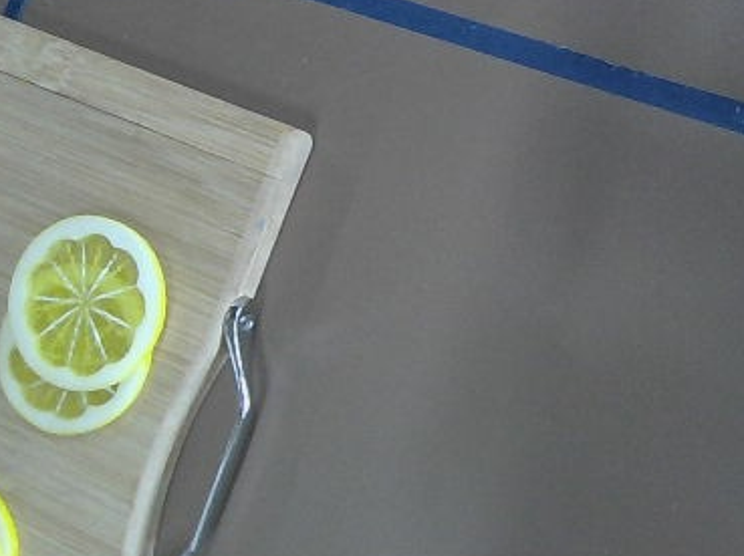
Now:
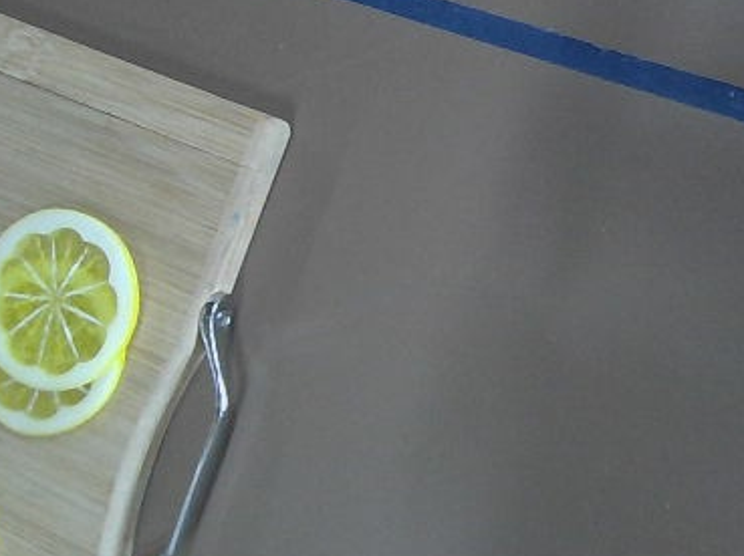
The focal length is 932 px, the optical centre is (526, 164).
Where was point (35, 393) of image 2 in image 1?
[63, 394]
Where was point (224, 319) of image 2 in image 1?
[247, 323]
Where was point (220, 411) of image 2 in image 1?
[242, 412]
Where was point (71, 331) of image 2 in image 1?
[100, 333]
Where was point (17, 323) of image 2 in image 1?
[47, 325]
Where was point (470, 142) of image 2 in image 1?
[486, 153]
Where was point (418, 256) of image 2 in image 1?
[435, 263]
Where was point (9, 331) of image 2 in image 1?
[39, 333]
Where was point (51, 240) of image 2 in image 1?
[81, 246]
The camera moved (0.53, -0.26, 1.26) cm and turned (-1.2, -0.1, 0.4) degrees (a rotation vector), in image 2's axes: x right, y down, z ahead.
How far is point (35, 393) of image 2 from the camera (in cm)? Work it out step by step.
In image 1: (63, 394)
Lens distortion: small
Corrected for the turn = (63, 394) rotated by (1.2, 0.1, -0.4) degrees = (69, 376)
Shift in x = 69 - 35 = 34 px
Pixels from centre = 69 - 526 = -457 px
Depth = (focal length * move right - pixels from centre * move ahead) / shift = (932 * 0.53 - (-457) * 1.26) / 34 = (493.96 - (-575.82)) / 34 = 1069.78 / 34 = 31.5 cm
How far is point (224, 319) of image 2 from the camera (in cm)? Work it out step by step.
In image 1: (247, 323)
Lens distortion: small
Corrected for the turn = (247, 323) rotated by (1.2, 0.1, -0.4) degrees = (251, 305)
Shift in x = 251 - 224 = 27 px
Pixels from centre = 251 - 526 = -275 px
Depth = (focal length * move right - pixels from centre * move ahead) / shift = (932 * 0.53 - (-275) * 1.26) / 27 = (493.96 - (-346.5)) / 27 = 840.46 / 27 = 31.1 cm
